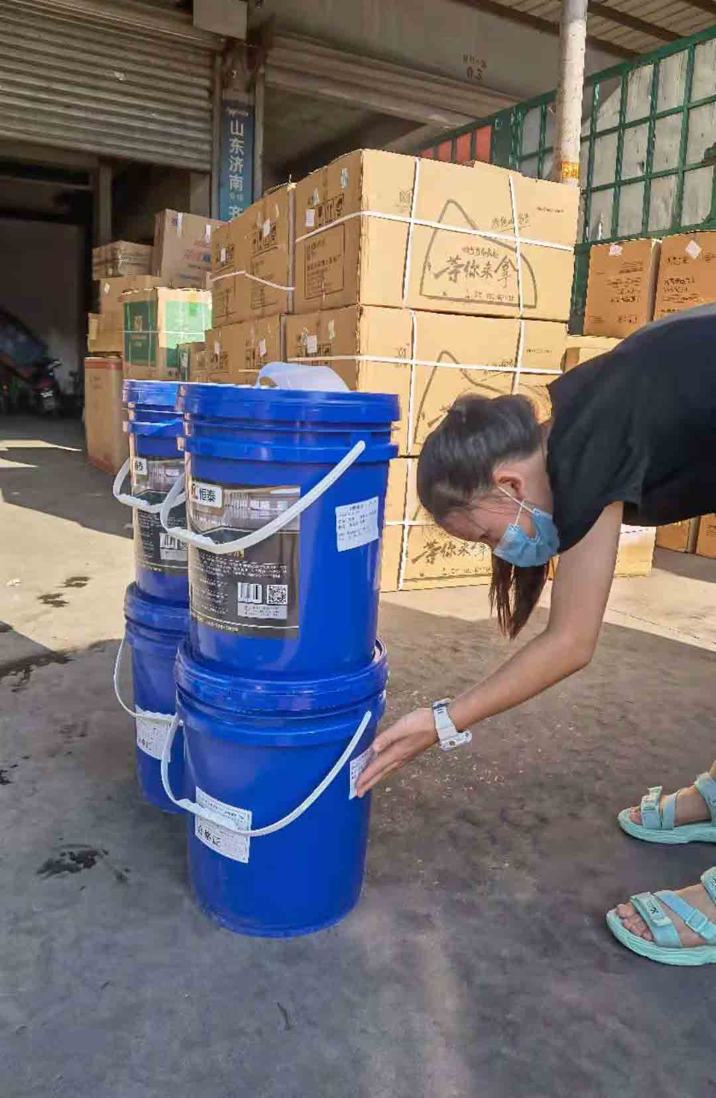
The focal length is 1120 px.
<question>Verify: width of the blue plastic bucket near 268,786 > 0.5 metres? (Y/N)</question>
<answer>N.</answer>
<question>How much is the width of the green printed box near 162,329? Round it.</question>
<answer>Approx. 0.4 metres.</answer>
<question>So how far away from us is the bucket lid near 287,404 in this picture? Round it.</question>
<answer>Approx. 1.4 metres.</answer>
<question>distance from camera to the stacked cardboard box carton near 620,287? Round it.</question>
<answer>Approx. 3.7 metres.</answer>
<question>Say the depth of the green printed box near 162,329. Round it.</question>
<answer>Approx. 4.4 metres.</answer>
